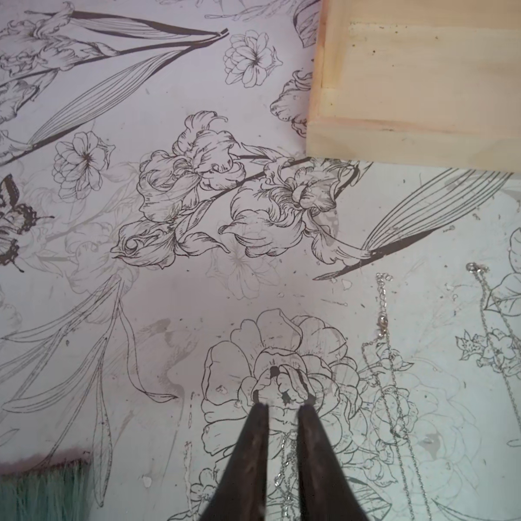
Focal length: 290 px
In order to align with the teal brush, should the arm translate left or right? Left
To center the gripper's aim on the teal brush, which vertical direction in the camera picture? Down
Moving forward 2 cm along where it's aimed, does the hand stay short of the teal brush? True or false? True
